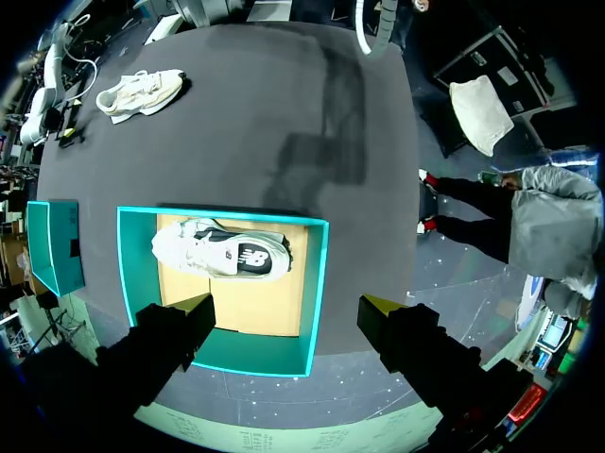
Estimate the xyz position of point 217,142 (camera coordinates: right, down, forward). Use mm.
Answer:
(-174, -185, 397)

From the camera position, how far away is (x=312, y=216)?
1.388ft

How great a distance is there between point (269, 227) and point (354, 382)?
1.638 metres

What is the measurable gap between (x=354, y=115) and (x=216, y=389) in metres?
1.995

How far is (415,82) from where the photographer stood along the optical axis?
114.0 centimetres

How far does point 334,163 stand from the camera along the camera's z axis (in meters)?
0.419

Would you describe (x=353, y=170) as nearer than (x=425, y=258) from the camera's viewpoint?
Yes

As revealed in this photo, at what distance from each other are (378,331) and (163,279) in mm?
488

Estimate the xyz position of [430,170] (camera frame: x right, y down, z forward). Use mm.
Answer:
(983, -404, 1179)

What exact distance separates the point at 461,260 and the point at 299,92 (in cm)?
177.2

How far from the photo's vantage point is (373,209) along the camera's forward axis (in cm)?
43.3

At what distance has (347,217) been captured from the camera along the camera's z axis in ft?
1.408

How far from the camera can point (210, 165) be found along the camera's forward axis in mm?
399

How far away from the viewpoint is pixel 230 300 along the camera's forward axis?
0.415 m

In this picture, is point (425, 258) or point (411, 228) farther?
point (425, 258)

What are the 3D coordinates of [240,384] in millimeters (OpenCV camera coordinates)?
(-441, 1273, 1181)

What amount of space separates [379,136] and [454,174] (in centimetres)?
134.3

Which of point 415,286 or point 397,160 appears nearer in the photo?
point 397,160

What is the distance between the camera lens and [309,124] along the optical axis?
1.342ft

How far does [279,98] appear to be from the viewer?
1.308 ft

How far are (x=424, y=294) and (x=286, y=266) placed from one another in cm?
143.9
